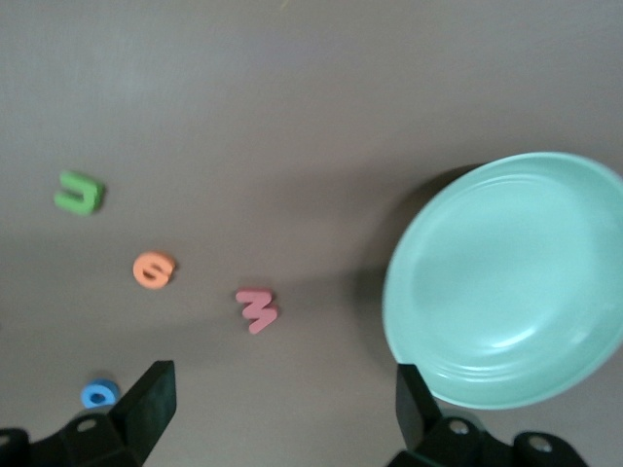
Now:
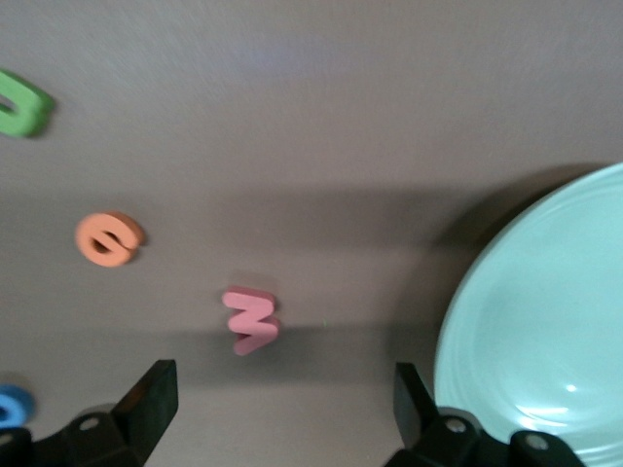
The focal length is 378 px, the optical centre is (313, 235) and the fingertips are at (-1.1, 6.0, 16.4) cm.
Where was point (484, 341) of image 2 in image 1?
[417, 294]
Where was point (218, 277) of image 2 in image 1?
[230, 283]
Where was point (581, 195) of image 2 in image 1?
[467, 187]
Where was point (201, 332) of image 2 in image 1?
[224, 322]
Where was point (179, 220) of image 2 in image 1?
[198, 249]
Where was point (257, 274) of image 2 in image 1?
[257, 276]
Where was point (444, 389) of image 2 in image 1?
[391, 335]
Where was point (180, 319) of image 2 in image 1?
[208, 316]
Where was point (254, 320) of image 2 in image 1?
[260, 308]
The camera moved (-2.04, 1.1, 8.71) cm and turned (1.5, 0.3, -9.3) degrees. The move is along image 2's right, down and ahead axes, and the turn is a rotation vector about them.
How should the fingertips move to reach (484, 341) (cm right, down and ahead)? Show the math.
In image 1: (417, 294)
Lens distortion: small
With the camera's turn undone = (417, 294) rotated by (-1.5, -0.3, 9.3) degrees = (404, 320)
Shift in x = 404 - 484 = -80 px
Pixels from centre = 404 - 313 = 91 px
Depth = (focal length · move right - pixels from centre · move ahead) / shift = (378 · (-2.04) - 91 · 8.71) / (-80) = (-771.12 - 792.61) / (-80) = -1563.73 / (-80) = 19.5 cm
Right of the camera ≈ 8.9 cm
Down from the camera ≈ 5.6 cm
Offset = (right, down, depth) - fingertips = (8.9, 5.6, 19.5) - (-1.1, 6.0, 16.4) = (10.0, -0.4, 3.1) cm
Would the fingertips close on that exact spot? no
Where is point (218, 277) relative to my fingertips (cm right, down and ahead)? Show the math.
In image 1: (230, 283)
Lens distortion: small
With the camera's turn undone = (230, 283) rotated by (-1.5, -0.3, 9.3) degrees = (220, 279)
Shift in x = 220 - 218 = 2 px, too small to triangulate
Depth ≈ 19.1 cm
Right of the camera = (x - centre x) · depth / focal length = (218 - 313) · 19.1 / 378 = -4.8 cm
Down from the camera = (y - centre y) · depth / focal length = (277 - 235) · 19.1 / 378 = 2.1 cm
Offset = (right, down, depth) - fingertips = (-4.8, 2.1, 19.1) - (-1.1, 6.0, 16.4) = (-3.7, -3.9, 2.7) cm
Would the fingertips close on that exact spot? no
